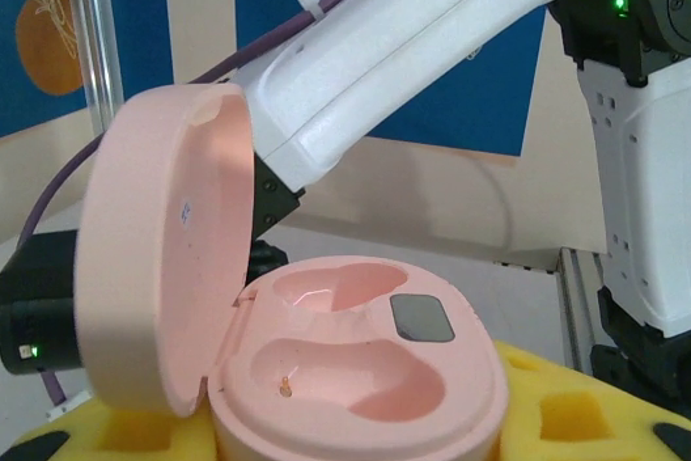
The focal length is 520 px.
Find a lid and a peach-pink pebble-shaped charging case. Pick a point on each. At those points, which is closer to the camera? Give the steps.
Lid: at (151, 218), depth ≈ 5.1 cm
Peach-pink pebble-shaped charging case: at (348, 372), depth ≈ 7.1 cm
Comparison: 5.1 < 7.1
Answer: lid
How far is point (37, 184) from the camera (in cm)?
74.5
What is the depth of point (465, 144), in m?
0.708
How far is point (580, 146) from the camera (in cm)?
66.6
